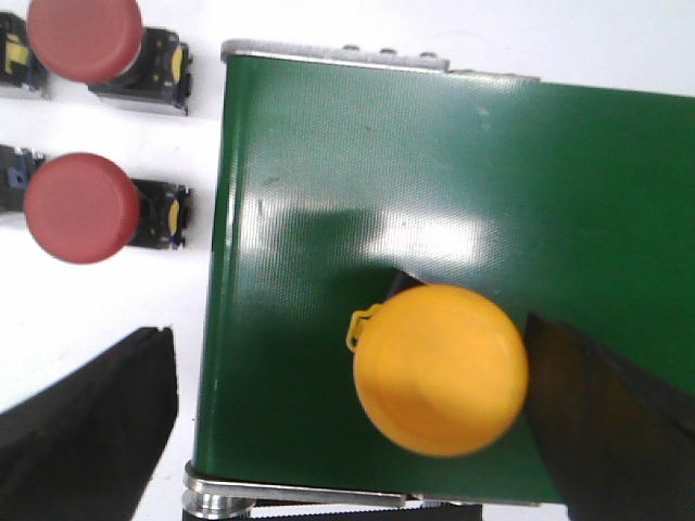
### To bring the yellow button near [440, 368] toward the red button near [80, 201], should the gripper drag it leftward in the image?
yes

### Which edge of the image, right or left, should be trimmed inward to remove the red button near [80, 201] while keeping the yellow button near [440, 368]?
left

